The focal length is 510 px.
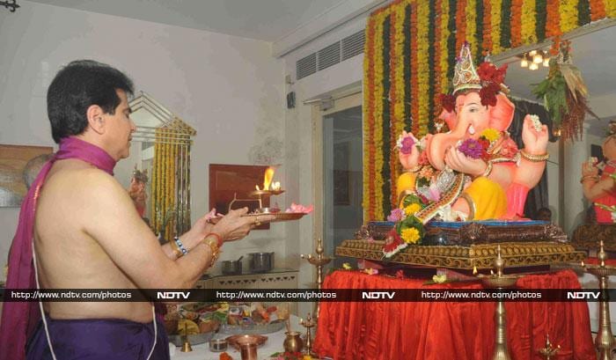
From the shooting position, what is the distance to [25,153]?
546 centimetres

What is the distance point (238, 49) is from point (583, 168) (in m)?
4.72

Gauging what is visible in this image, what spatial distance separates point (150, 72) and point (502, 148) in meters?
4.44

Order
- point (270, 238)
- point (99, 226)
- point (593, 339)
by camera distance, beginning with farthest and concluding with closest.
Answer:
point (270, 238)
point (593, 339)
point (99, 226)

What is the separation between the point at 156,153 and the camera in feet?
20.1

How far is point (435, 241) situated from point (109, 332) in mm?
1903

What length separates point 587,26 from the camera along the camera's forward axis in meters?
3.32

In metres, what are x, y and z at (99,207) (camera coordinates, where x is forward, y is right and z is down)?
(1.63, -0.66, 0.09)

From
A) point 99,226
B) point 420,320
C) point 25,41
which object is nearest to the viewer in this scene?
point 99,226

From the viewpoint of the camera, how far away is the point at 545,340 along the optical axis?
116 inches

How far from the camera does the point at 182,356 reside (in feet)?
9.52

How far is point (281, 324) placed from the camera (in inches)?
137

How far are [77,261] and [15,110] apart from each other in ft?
15.1

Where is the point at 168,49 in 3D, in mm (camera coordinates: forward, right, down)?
(6348, -1724, -1610)

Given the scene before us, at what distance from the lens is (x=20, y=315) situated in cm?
180

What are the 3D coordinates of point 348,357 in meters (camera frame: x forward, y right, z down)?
(3.35, 0.26, 1.16)

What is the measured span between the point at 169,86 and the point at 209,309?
3.35 metres

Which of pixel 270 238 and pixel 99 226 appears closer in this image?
pixel 99 226

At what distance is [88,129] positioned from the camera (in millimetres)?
1804

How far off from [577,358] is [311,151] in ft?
13.7

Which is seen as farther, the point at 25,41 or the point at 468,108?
the point at 25,41

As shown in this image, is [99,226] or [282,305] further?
[282,305]

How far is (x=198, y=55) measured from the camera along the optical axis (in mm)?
6539
